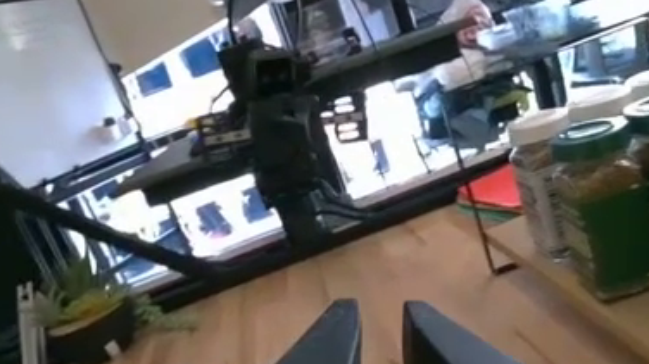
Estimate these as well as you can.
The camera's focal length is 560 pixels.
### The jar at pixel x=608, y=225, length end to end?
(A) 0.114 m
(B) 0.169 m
A

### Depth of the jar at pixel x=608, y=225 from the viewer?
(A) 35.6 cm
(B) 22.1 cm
A

